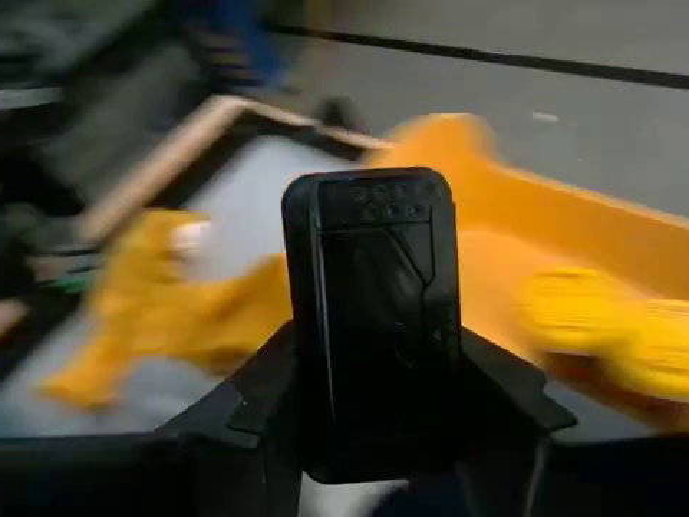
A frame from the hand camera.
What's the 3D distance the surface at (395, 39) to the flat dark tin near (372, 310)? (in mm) Approximately 2605 millimetres.
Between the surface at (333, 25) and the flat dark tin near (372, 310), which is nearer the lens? The flat dark tin near (372, 310).
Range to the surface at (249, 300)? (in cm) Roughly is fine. Approximately 43 centimetres.
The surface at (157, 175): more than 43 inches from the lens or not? No.
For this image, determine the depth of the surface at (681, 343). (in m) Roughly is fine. Approximately 0.23 metres.
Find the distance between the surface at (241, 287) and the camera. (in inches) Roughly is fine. Approximately 16 inches.
